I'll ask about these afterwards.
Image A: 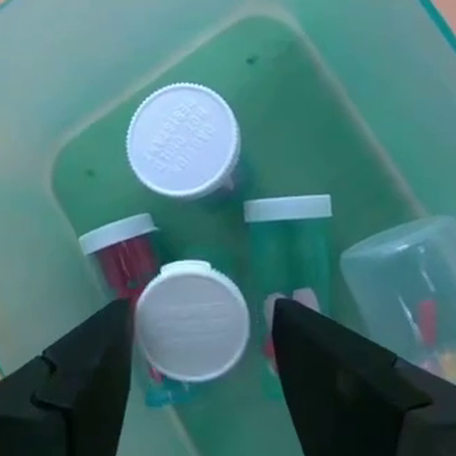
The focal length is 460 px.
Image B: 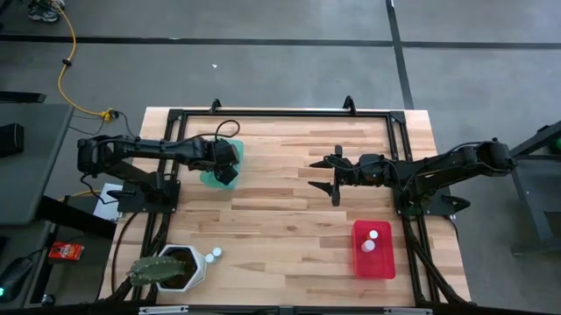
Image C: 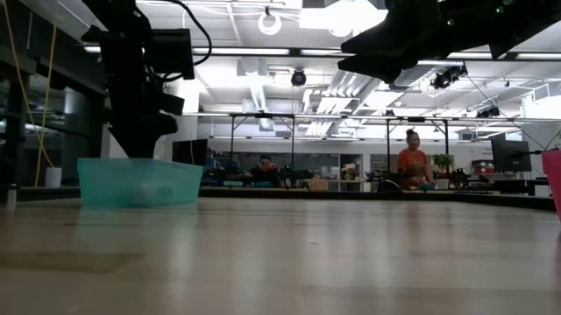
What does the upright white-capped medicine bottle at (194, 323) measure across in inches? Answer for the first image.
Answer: 1.1
